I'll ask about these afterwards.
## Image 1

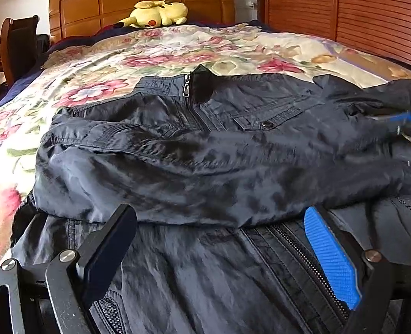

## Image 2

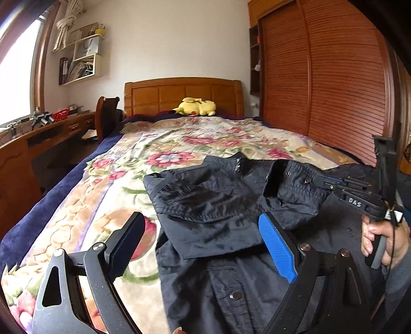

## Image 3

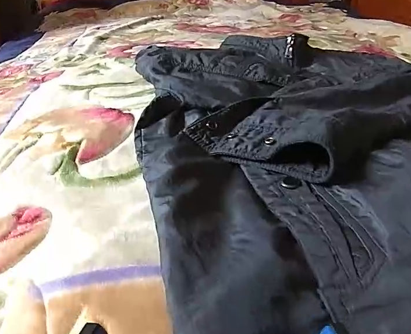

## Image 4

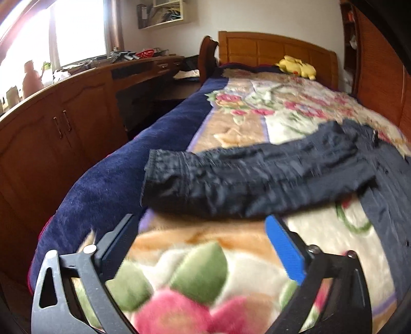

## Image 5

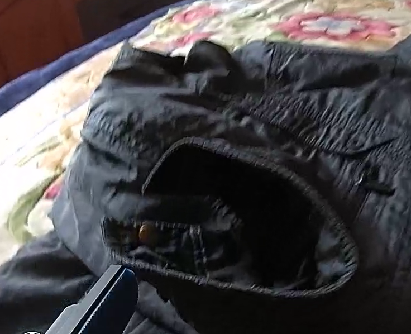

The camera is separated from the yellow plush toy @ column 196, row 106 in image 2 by 150.4 cm.
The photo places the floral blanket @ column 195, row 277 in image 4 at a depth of 11.5 cm.
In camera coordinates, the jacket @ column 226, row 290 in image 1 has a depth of 14.2 cm.
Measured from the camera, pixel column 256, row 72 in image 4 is 115.1 cm away.
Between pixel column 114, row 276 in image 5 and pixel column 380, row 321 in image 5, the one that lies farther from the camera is pixel column 380, row 321 in image 5.
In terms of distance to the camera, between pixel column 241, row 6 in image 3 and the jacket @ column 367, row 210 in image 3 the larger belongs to pixel column 241, row 6 in image 3.
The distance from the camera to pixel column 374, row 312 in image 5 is 13.6 cm.
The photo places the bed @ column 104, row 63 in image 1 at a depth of 82.6 cm.
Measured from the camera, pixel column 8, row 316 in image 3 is 15.0 cm away.
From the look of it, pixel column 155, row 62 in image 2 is 138.9 cm from the camera.
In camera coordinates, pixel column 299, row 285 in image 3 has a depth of 14.5 cm.
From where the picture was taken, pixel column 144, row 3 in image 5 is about 128.1 cm away.
